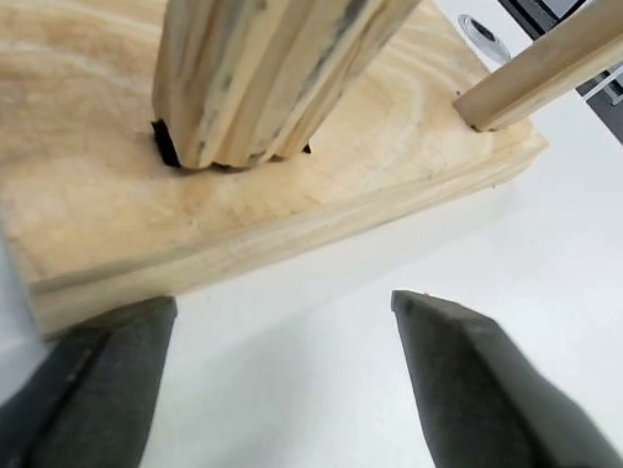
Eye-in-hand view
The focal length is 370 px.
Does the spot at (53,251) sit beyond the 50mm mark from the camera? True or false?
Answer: true
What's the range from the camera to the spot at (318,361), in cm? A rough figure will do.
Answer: about 12cm
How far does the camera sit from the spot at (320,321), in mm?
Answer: about 126mm
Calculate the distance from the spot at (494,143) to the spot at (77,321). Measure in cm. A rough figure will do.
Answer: about 20cm
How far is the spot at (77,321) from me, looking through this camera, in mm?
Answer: about 85mm
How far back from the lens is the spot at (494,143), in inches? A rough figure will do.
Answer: about 8in
